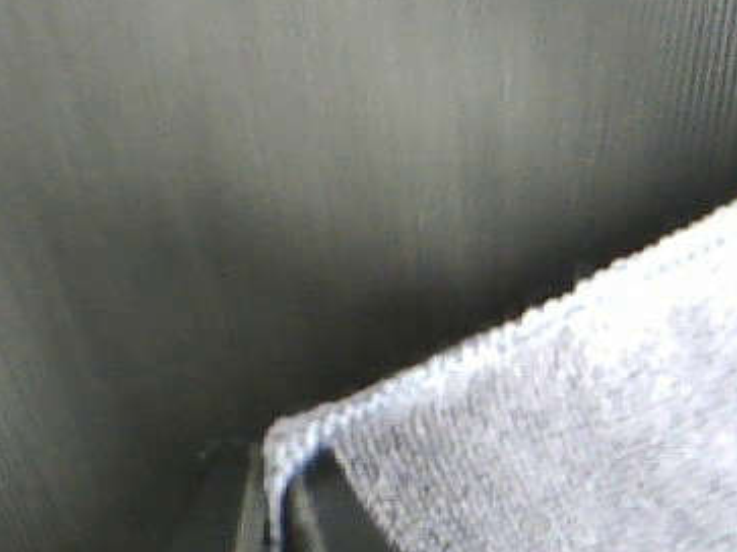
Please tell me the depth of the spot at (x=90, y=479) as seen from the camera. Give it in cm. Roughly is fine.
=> 15
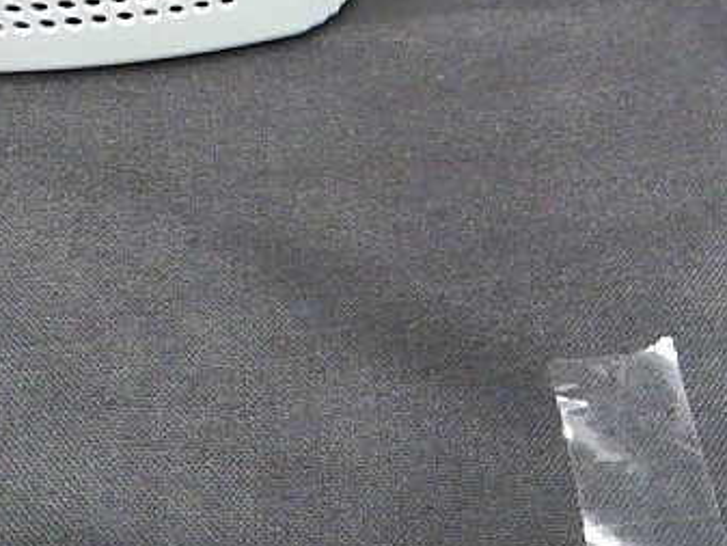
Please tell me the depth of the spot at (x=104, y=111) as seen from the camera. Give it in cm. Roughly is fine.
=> 45
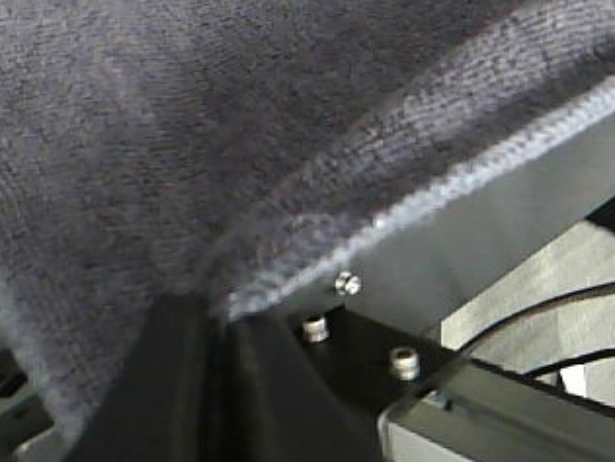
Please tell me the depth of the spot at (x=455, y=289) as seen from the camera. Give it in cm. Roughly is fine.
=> 47
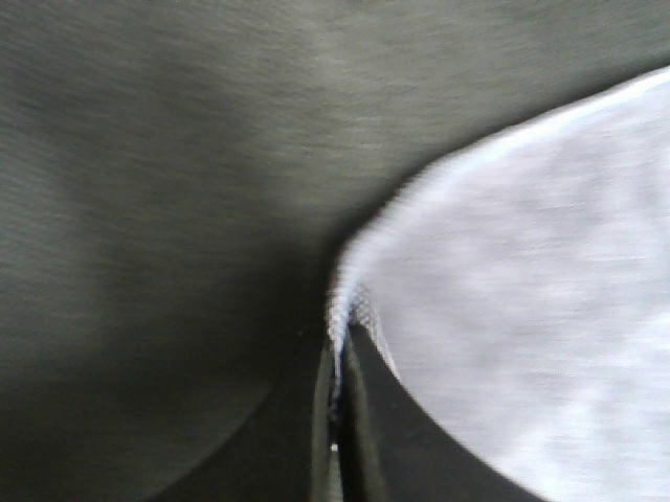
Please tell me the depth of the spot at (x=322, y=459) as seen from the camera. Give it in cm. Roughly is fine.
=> 7
